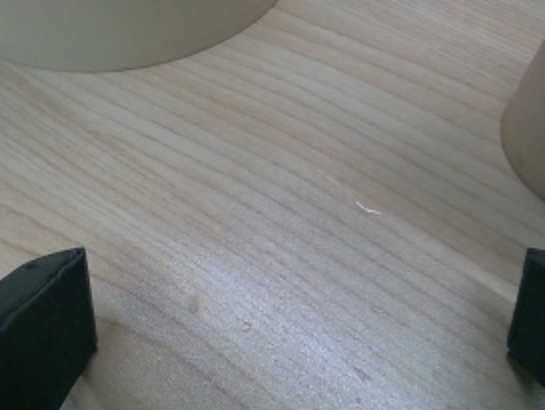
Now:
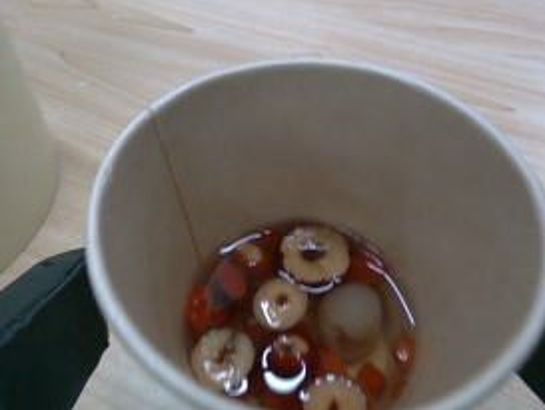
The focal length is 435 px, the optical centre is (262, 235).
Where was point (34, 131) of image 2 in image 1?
out of view
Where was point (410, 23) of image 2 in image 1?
out of view
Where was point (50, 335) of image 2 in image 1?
on the gripper
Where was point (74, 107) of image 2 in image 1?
out of view
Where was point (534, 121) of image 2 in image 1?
out of view
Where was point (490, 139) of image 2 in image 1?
out of view
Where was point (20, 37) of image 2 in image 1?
out of view
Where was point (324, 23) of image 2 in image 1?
out of view
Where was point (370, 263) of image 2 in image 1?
out of view
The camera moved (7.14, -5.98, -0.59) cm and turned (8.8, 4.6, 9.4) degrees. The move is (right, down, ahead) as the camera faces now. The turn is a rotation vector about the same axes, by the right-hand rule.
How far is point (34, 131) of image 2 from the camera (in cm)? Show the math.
In image 1: out of view, so can't triangulate
Estimated depth ≈ 16.8 cm
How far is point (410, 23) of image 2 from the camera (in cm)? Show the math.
In image 1: out of view, so can't triangulate
Estimated depth ≈ 25.4 cm
